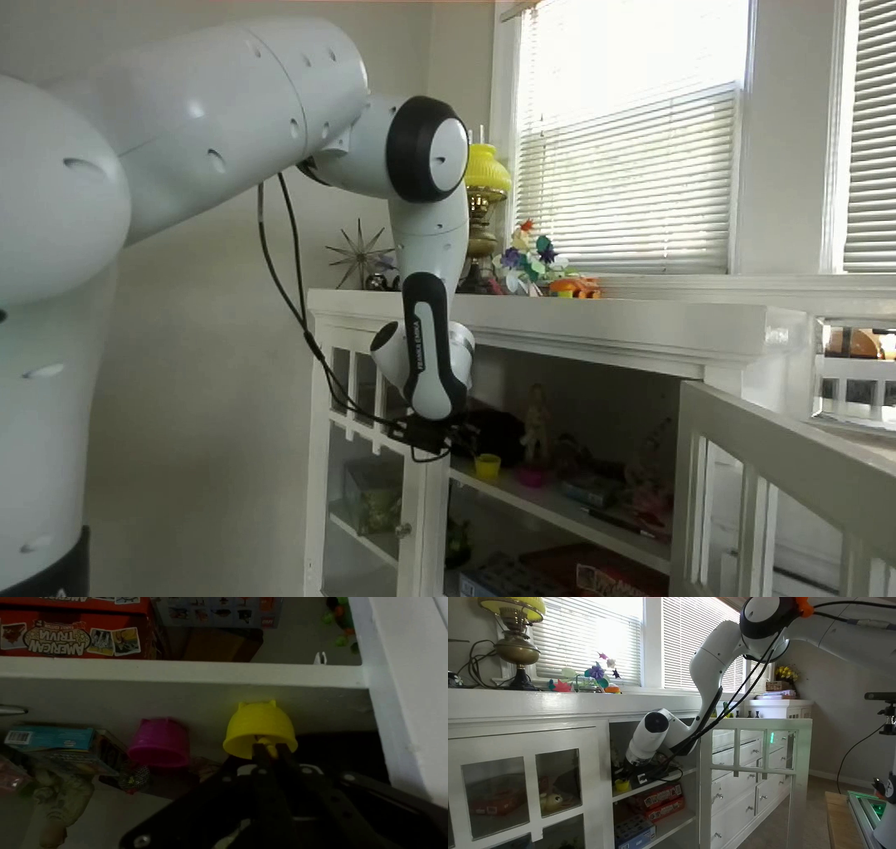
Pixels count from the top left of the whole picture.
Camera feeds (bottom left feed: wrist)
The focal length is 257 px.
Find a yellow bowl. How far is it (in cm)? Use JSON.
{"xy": [258, 719], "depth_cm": 19.1}
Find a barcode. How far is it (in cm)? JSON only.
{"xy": [18, 737], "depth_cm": 25.1}
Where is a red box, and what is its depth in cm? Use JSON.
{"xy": [73, 639], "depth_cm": 38.9}
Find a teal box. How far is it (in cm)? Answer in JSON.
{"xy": [55, 737], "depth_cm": 25.1}
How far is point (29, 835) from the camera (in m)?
0.524
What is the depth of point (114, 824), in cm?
53.4
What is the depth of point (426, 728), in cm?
14.1
